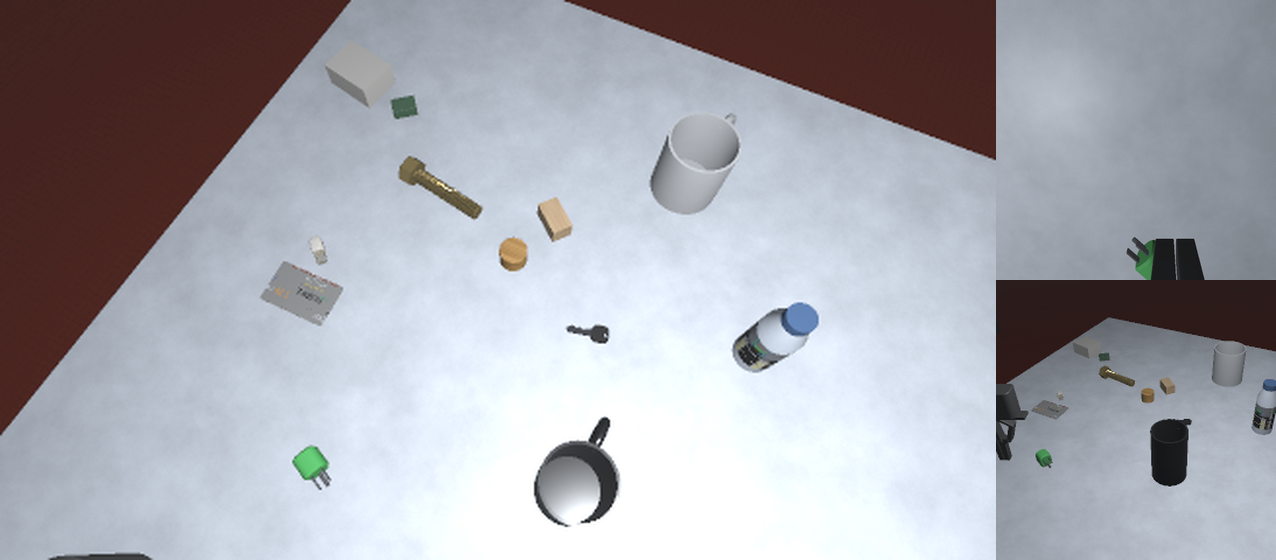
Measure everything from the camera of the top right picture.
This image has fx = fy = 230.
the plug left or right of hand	left
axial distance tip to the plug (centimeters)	8.9
